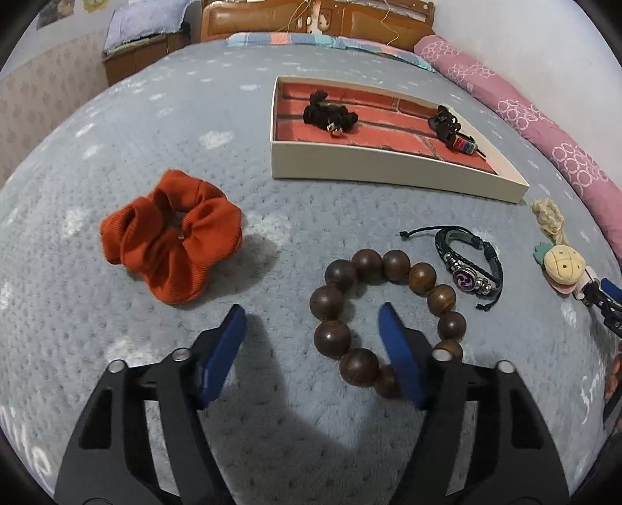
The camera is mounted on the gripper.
Question: What is the depth value of pixel x=395, y=103?
Options: 35.1 cm | 64.0 cm
Answer: 35.1 cm

Question: Distance to pixel x=498, y=160 exceeds distance to pixel x=234, y=404 by how much?
Options: 32.0 cm | 17.1 cm
Answer: 17.1 cm

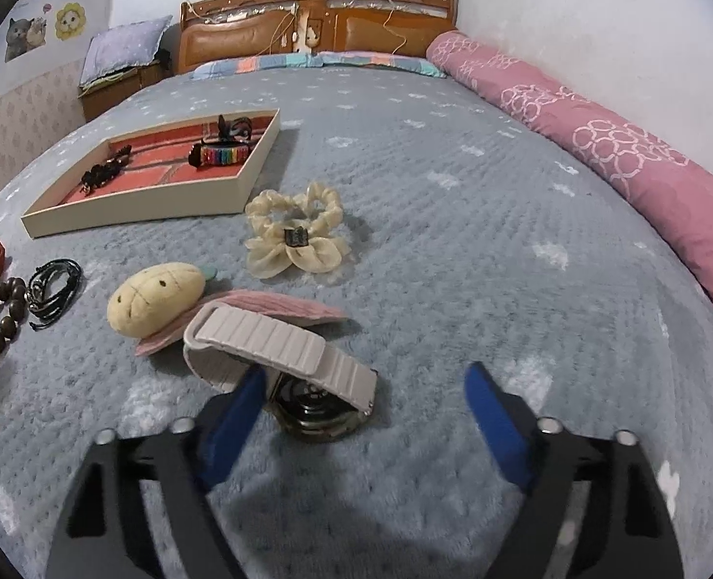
Question: What is the depth value of pixel x=175, y=295?
Options: 11.9 cm | 22.9 cm | 43.9 cm | 84.3 cm
Answer: 11.9 cm

